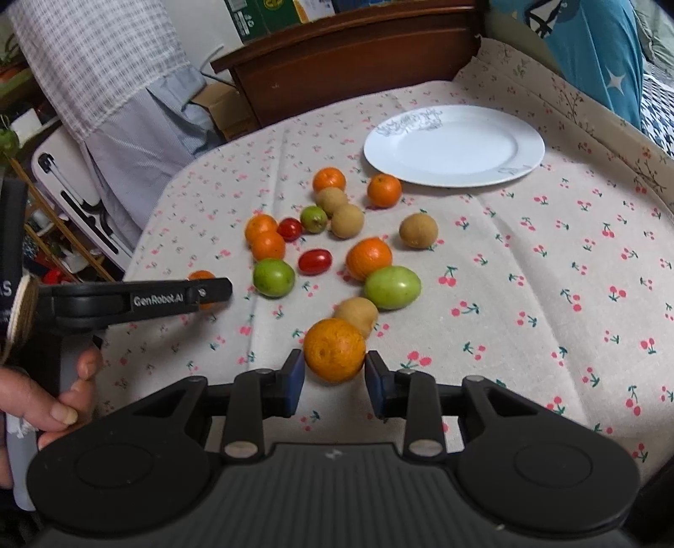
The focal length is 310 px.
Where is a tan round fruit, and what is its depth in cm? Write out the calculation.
Location: (417, 231)
Edge pixels: (399, 230), (438, 230)
Span in pixels = 438 − 399 = 39 px
True span ≈ 2.9 cm
Distance from the camera = focal length × true span ÷ span in pixels = 310 × 2.9 ÷ 39 = 23.1 cm
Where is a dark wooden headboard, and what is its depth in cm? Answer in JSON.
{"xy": [293, 71], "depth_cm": 45.6}
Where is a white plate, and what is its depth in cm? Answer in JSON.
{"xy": [450, 145], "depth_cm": 30.7}
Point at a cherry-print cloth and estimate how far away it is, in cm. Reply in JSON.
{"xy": [546, 275], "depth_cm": 17.7}
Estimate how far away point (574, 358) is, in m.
0.137
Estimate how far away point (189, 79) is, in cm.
62.3
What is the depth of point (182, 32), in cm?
64.3
